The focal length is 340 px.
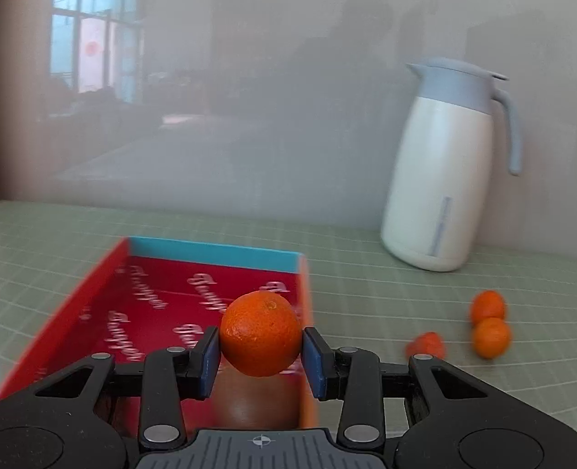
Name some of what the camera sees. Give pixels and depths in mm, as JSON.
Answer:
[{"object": "green checked tablecloth", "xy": [34, 257], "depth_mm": 334}, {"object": "cream jug", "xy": [443, 174], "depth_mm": 368}, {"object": "red-lined box", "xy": [153, 303], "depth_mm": 296}]

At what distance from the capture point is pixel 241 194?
52.0 cm

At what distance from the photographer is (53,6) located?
38.8cm

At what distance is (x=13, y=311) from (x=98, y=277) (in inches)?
4.73

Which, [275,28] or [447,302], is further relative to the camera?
[275,28]

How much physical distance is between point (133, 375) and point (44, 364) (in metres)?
0.14

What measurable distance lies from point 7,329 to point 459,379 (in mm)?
336

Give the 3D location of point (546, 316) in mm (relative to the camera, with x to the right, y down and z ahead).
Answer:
(335, 98, 336)

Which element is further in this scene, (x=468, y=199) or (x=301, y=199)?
(x=301, y=199)

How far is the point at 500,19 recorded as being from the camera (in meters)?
0.38

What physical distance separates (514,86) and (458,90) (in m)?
0.20

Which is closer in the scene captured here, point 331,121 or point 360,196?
point 331,121

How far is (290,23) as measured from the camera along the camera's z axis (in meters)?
0.42

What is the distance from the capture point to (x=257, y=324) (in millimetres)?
122

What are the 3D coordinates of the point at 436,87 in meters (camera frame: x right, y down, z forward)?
(0.177, -0.174, 0.351)

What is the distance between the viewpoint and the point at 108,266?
258mm

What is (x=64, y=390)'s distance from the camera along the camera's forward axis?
0.233 feet

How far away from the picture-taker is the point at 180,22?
16.47 inches
